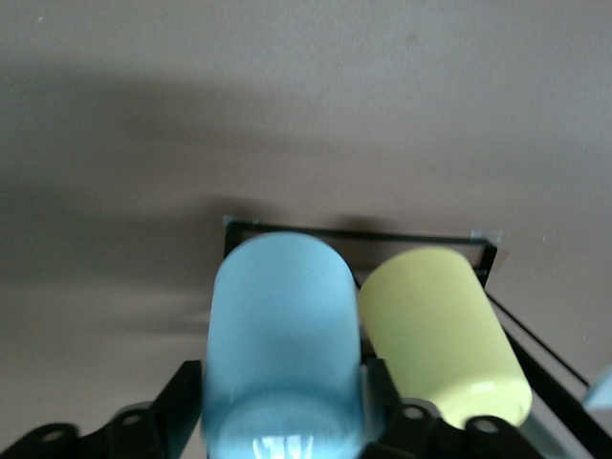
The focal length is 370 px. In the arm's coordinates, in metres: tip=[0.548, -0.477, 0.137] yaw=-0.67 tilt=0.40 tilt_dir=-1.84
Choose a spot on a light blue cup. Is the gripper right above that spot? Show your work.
Light blue cup: at (283, 391)
Where the gripper would land: (265, 236)
Offset right in the image ≈ -0.003 m
Offset up in the image ≈ 0.028 m, ignoring height (the point only appears below the landing spot because of the viewpoint)
Image right, in the arm's axes = (cos(yaw), sin(yaw)) = (cos(-0.67), sin(-0.67)) = (0.784, -0.621)
Image up, in the arm's axes = (-sin(yaw), cos(yaw)) = (0.621, 0.784)
Move = offset right × image right + offset up × image up = -0.003 × (0.784, -0.621) + 0.028 × (0.621, 0.784) = (0.015, 0.024) m
Target = tip + move = (0.548, -0.477) + (0.015, 0.024) = (0.563, -0.453) m
Length of the move = √(0.015² + 0.024²) = 0.028 m
Lined up (within 0.02 m)? 0.028 ≥ 0.02, so no
